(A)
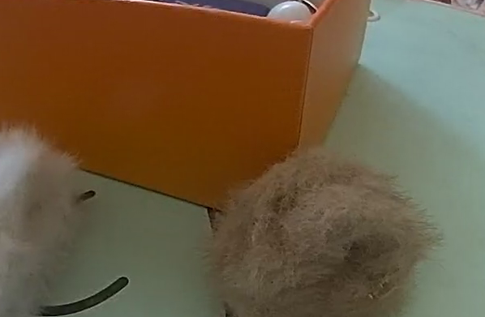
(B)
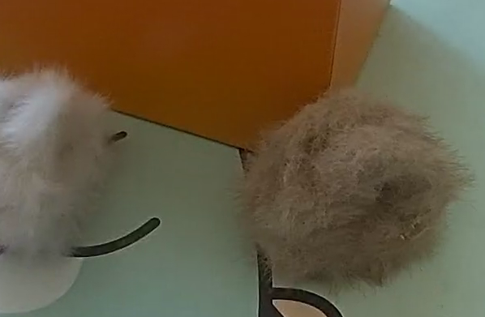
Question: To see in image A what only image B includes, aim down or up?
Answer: Down

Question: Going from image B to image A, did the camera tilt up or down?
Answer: Up

